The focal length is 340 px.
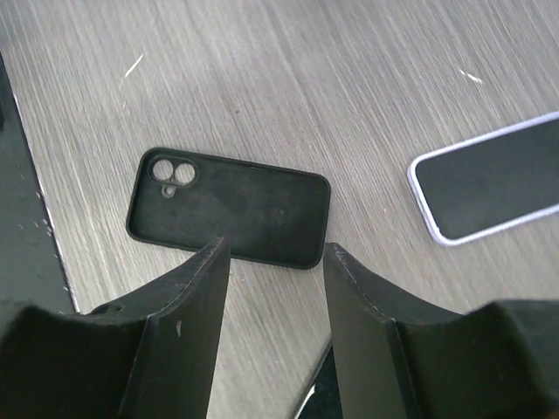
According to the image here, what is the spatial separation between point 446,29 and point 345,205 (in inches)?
7.48

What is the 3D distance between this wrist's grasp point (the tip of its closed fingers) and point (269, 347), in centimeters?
13.7

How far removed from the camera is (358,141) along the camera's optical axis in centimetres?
28.5

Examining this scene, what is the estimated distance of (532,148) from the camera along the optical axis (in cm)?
28.5

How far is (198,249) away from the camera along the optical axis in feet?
0.858

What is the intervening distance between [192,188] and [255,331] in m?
0.120

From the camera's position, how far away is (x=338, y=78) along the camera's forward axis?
0.294 meters

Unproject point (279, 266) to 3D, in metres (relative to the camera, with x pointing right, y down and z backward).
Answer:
(-0.001, 0.044, -0.264)

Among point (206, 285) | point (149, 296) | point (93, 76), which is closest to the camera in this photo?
point (149, 296)

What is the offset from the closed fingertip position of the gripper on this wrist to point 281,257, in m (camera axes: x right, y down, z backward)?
(0.003, 0.019, -0.113)

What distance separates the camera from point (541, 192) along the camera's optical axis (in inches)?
11.06

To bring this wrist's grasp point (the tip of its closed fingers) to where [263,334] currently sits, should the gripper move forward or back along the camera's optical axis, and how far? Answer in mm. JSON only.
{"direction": "forward", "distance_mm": 107}

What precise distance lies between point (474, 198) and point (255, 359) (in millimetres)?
215

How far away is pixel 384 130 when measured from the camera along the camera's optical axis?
0.288 meters

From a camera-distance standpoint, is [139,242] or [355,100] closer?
[139,242]

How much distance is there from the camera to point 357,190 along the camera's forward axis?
0.278 metres

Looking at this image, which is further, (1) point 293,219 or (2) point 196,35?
(2) point 196,35

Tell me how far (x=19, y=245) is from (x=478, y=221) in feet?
1.173

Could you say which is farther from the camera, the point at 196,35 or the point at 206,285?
the point at 196,35

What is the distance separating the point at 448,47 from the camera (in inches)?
11.93

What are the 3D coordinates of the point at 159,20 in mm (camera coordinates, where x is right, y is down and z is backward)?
(-106, -165, -296)

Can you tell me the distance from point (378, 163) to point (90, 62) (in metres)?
0.257

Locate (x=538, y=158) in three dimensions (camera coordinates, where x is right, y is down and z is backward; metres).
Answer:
(0.217, -0.043, -0.284)

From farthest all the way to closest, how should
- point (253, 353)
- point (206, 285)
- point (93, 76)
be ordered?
point (93, 76)
point (253, 353)
point (206, 285)

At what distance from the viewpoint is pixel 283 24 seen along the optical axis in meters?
0.300

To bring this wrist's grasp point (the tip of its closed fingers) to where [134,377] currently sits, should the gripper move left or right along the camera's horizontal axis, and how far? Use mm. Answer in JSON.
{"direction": "left", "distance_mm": 23}

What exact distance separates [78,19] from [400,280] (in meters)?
0.349
